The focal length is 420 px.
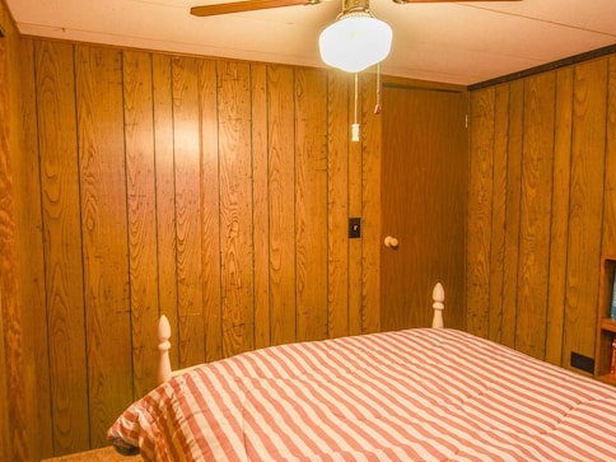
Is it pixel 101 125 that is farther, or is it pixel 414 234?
pixel 414 234

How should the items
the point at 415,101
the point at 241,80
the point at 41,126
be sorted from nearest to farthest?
1. the point at 41,126
2. the point at 241,80
3. the point at 415,101

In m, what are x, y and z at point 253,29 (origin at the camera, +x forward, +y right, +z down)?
(1.98, -0.26, -0.96)

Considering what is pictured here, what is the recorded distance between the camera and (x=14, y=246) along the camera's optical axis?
5.45 ft

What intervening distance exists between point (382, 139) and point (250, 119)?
0.94 meters

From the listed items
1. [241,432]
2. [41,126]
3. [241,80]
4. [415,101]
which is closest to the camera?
[241,432]

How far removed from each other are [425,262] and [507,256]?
1.76 ft

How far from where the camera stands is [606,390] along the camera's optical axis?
1.46 meters

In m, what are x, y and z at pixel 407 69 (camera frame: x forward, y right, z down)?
(2.70, 0.63, -1.03)

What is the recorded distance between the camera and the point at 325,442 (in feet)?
3.76

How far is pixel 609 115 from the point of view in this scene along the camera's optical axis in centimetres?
240

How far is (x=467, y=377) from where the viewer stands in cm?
154

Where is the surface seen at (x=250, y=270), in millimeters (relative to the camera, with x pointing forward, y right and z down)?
(2562, -358, 238)

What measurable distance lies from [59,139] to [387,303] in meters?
2.26

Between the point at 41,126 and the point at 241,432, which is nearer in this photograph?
the point at 241,432

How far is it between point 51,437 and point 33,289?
79cm

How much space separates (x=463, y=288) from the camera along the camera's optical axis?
10.7ft

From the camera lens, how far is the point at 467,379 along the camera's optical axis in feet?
5.00

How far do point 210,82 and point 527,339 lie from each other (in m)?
2.60

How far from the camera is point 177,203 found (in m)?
2.34

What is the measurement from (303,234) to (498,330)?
62.0 inches

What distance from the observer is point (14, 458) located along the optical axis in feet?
5.80

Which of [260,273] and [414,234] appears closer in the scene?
[260,273]
